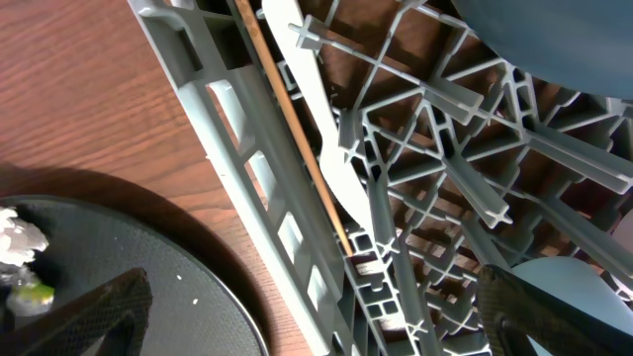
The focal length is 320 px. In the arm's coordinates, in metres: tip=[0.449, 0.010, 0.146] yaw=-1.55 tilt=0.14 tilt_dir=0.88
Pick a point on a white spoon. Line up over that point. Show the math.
White spoon: at (338, 170)
Spot straight below the gripper: (334, 166)
Error right in the picture ≈ 0.003 m
Error up in the picture ≈ -0.002 m
Picture right, in the arm's axes = (cos(yaw), sin(yaw)) = (cos(-1.55), sin(-1.55)) = (0.021, -1.000)
Picture up, in the arm's axes = (-sin(yaw), cos(yaw)) = (1.000, 0.021)
Move = error right · picture right + error up · picture up = 0.003 · (0.021, -1.000) + (-0.002) · (1.000, 0.021) = (-0.002, -0.003) m
Target = tip + move = (0.449, 0.010) + (-0.002, -0.003) = (0.447, 0.007) m
Distance to move = √((-0.002)² + (-0.003)²) = 0.004 m
Lined up before moving (within 0.02 m)? 0.004 < 0.02, so yes
